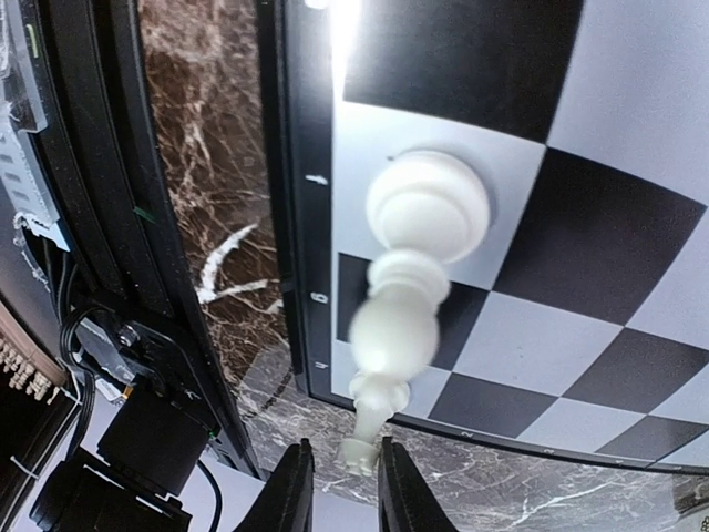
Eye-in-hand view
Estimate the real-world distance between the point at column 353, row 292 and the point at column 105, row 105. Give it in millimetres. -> 91
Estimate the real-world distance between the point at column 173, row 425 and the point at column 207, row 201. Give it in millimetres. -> 159
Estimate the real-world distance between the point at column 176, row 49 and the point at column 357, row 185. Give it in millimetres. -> 56
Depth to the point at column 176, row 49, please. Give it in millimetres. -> 73
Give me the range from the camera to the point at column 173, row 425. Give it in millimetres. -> 197
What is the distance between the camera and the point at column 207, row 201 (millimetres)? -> 104
